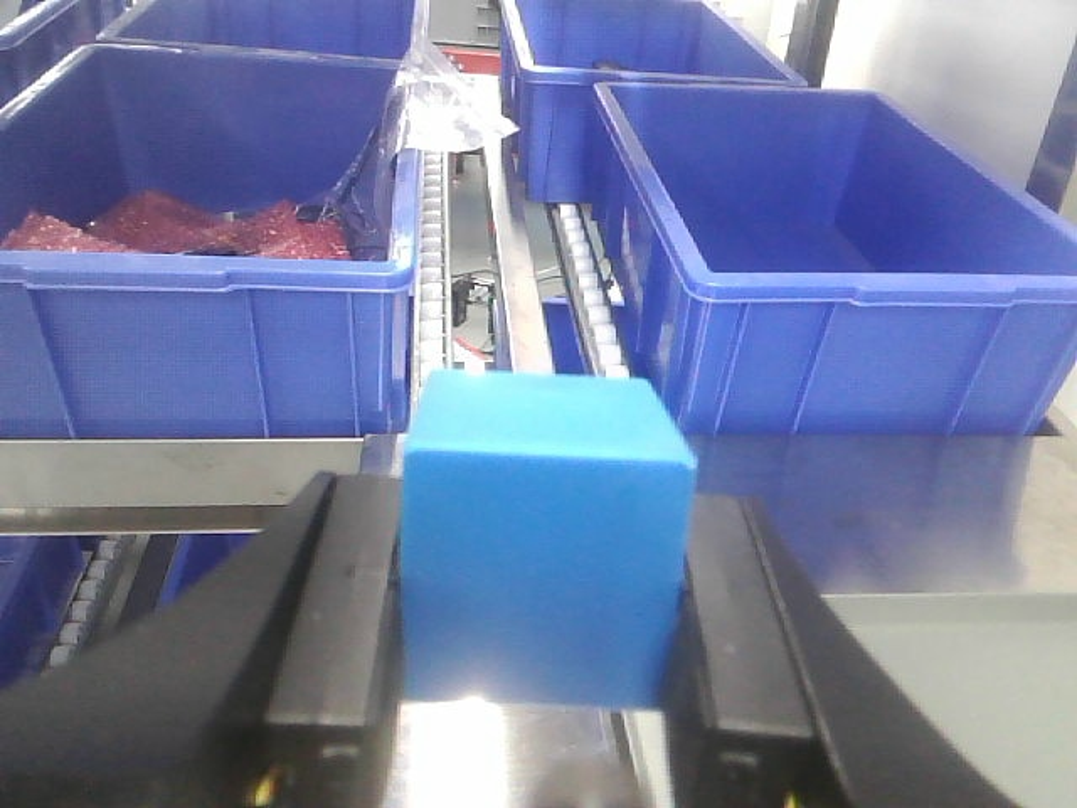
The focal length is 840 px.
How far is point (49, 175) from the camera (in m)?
0.76
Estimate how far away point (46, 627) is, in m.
1.04
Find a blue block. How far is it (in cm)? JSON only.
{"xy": [547, 539], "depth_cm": 9.6}
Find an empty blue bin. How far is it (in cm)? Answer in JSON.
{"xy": [842, 253], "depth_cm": 99.0}
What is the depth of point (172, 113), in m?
0.91
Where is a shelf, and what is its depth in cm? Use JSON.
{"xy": [170, 473], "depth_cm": 62.7}
